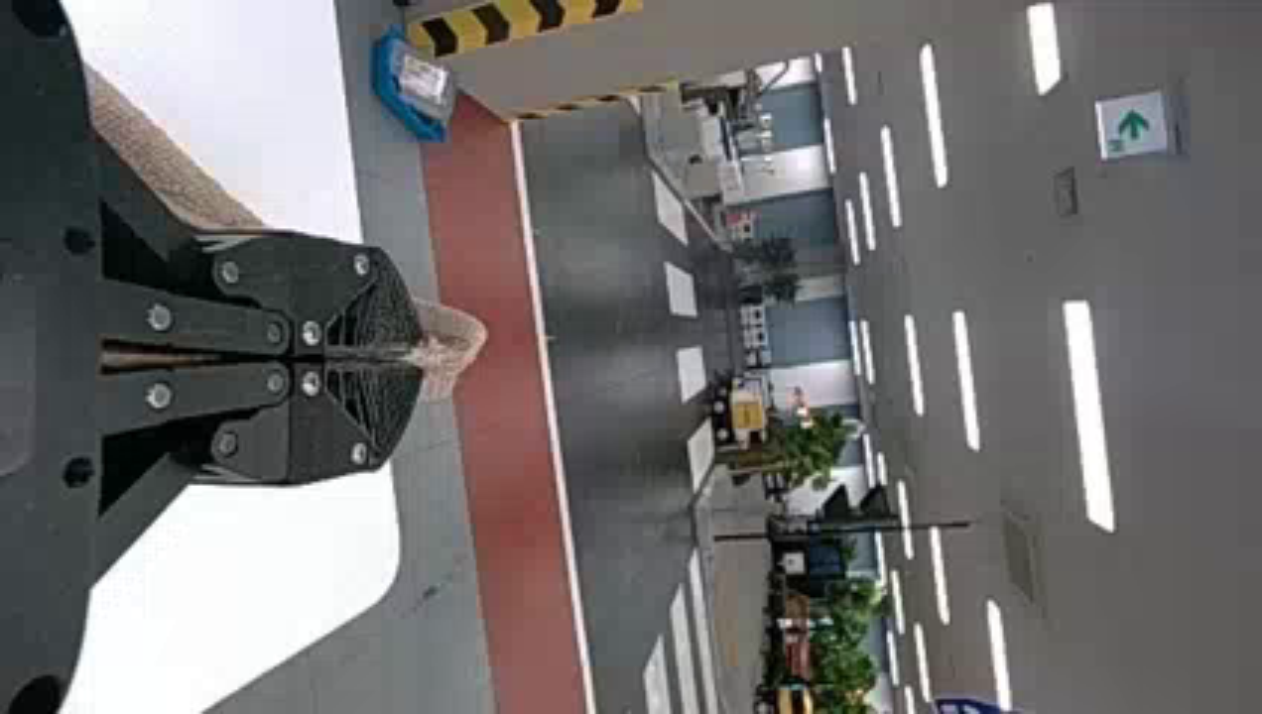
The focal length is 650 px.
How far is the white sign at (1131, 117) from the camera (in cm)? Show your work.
Actual size ≈ 21.8 cm
Endpoints: (1128, 96), (1136, 152)
Apparent size = √((1136 - 1128)² + (152 - 96)²) = 57 px
Distance from the camera = focal length · actual size / apparent size = 650 · 21.8 / 57 = 248.6 cm
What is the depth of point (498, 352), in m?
2.615
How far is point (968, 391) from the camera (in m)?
5.762
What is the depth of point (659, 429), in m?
5.432
